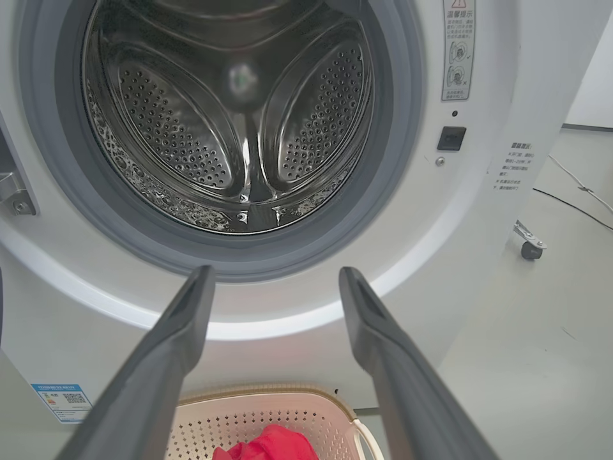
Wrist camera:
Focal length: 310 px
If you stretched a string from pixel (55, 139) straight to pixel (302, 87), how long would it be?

About 36.1 cm.

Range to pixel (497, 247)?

About 32.4 cm.

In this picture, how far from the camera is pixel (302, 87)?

About 48.4 cm.

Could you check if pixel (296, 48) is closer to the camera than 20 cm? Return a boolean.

False

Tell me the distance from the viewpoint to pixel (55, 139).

About 21.6 cm.

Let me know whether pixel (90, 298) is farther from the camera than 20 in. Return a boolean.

False

